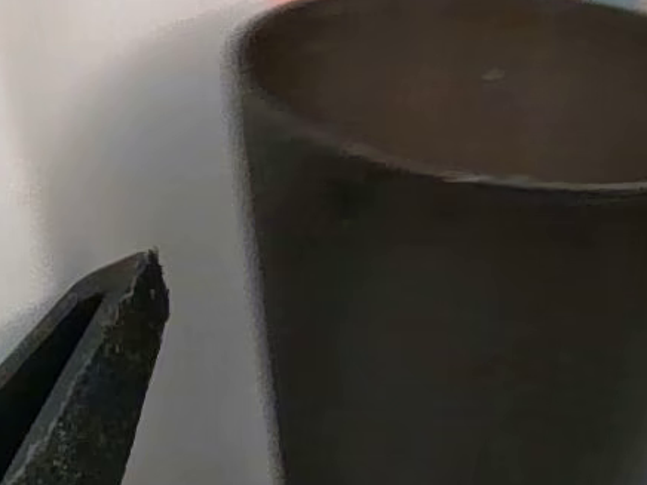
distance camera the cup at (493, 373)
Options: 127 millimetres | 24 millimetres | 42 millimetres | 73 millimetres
127 millimetres

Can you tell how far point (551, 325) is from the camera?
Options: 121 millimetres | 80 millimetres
121 millimetres

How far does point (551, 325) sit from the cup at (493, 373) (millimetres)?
11 millimetres.

